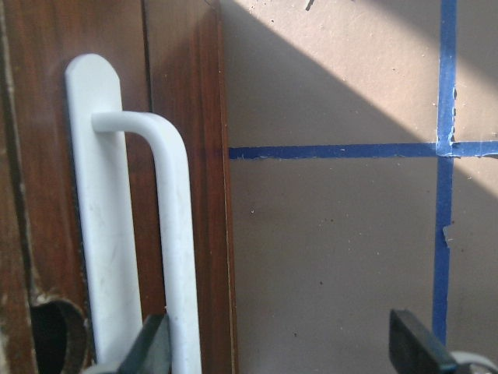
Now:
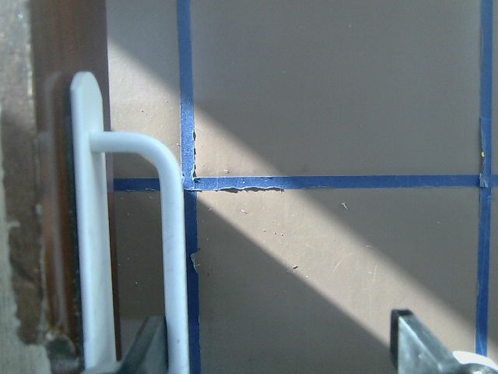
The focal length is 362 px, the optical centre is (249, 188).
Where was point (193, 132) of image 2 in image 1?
[454, 89]
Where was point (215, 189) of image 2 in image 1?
[478, 155]
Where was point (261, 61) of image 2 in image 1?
out of view
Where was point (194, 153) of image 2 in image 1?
[453, 114]
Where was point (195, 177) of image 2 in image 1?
[454, 141]
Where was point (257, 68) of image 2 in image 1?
out of view
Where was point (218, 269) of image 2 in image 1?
[474, 246]
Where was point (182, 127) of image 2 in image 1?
[440, 84]
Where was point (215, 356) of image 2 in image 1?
[463, 338]
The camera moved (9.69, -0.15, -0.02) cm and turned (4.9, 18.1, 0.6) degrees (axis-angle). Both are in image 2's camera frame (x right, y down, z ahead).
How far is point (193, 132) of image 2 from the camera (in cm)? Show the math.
Same point in image 1: (454, 89)
Lens distortion: small
With the camera's turn undone = (454, 89) rotated by (-4.9, -18.1, -0.6) degrees = (319, 130)
Parallax in x = 319 − 193 = 126 px
Pixels from centre = 319 − 249 = 70 px
Depth = (focal length × move right − pixels from centre × move ahead) / parallax = (362 × 9.69 − 70 × (-0.02)) / 126 = (3507.78 − (-1.4)) / 126 = 3509.18 / 126 = 27.9 cm
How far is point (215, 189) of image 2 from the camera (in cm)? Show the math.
Same point in image 1: (478, 155)
Lens distortion: small
With the camera's turn undone = (478, 155) rotated by (-4.9, -18.1, -0.6) degrees = (340, 187)
Parallax in x = 340 − 215 = 125 px
Pixels from centre = 340 − 249 = 91 px
Depth = (focal length × move right − pixels from centre × move ahead) / parallax = (362 × 9.69 − 91 × (-0.02)) / 125 = (3507.78 − (-1.82)) / 125 = 3509.6 / 125 = 28.1 cm
